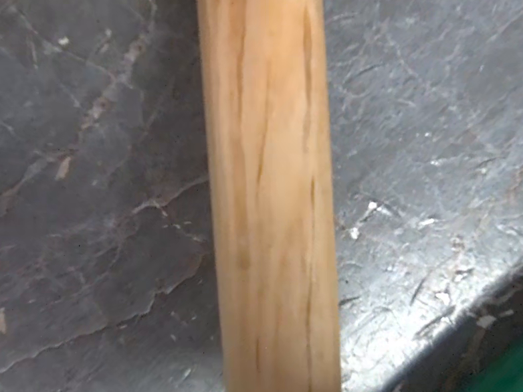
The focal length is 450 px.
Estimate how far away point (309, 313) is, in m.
0.089
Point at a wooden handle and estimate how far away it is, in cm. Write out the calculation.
Pixel: (273, 179)
Edge pixels: (214, 237), (334, 229)
Span in pixels = sqrt((334 - 214)**2 + (237 - 229)**2) = 120 px
True span ~ 2.4 cm
Distance = focal length * true span / span in pixels = 450 * 2.4 / 120 = 9.0 cm
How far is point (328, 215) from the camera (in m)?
0.089
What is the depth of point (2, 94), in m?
0.110
